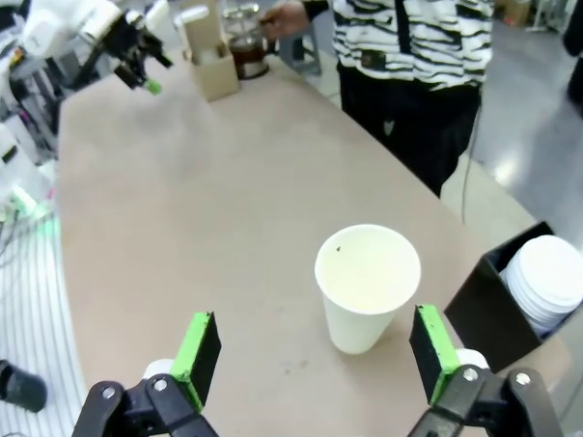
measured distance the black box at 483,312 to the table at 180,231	0.439 metres
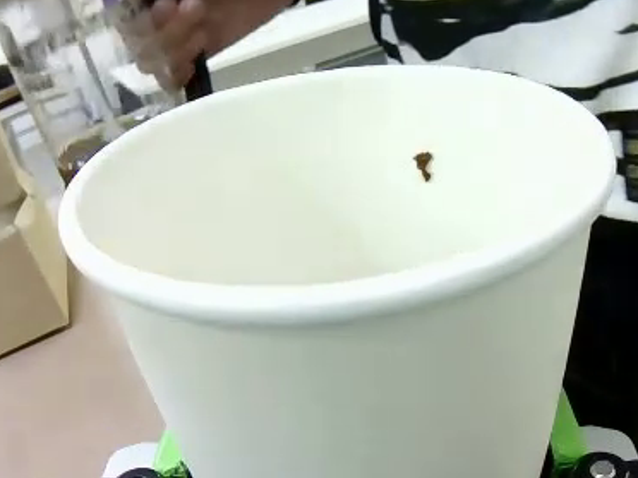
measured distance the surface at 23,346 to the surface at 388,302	0.471 metres
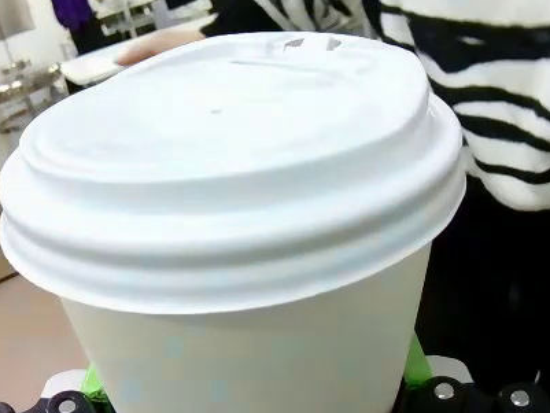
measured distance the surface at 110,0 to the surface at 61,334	4.440 metres
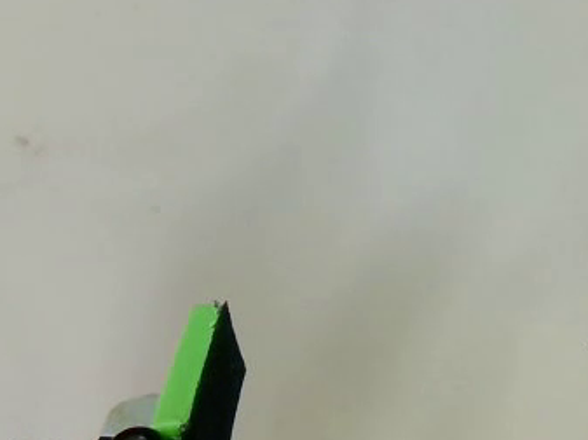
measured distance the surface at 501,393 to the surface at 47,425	0.302 metres
